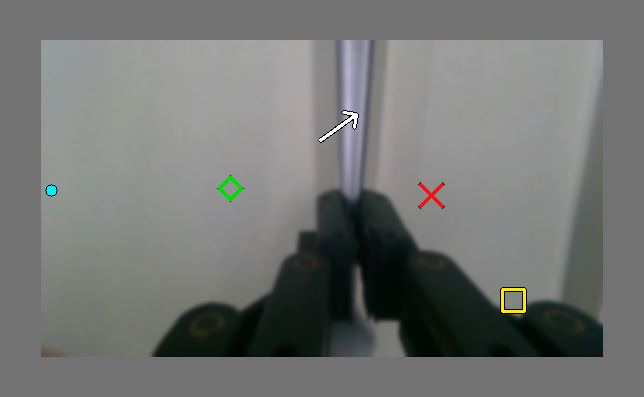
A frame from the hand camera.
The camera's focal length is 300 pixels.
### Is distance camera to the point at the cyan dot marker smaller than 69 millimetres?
no

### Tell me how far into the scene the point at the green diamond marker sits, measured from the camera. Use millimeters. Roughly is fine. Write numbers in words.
one hundred twenty-five millimetres

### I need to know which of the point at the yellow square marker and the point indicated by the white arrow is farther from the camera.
the point at the yellow square marker

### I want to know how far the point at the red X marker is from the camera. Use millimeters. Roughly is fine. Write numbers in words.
one hundred twenty-two millimetres

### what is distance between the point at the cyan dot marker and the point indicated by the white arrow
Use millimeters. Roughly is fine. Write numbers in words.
one hundred thirty-five millimetres

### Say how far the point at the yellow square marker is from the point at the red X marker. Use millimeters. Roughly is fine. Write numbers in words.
fifty-seven millimetres

